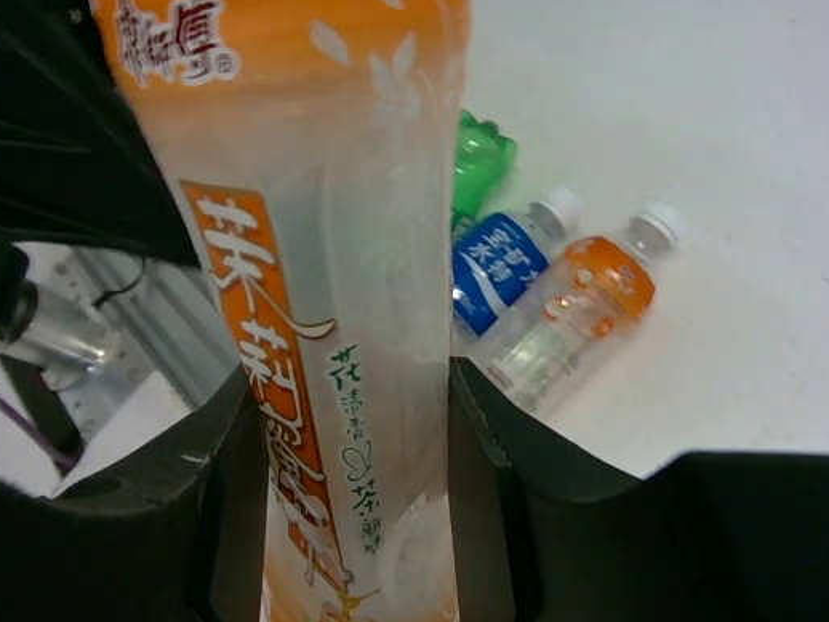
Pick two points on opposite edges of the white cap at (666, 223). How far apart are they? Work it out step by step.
True span ≈ 2.9 cm
Edge pixels: (644, 206), (682, 236)
Span in pixels = √((682 − 644)² + (236 − 206)²) = 48 px
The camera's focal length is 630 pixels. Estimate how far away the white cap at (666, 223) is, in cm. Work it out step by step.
Depth = focal length × true span / span in pixels = 630 × 2.9 / 48 = 38.1 cm
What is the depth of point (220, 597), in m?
0.08
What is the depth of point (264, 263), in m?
0.09
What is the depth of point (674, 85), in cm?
47.2
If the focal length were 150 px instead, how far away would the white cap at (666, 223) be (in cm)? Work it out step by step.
Depth = focal length × true span / span in pixels = 150 × 2.9 / 48 = 9.1 cm
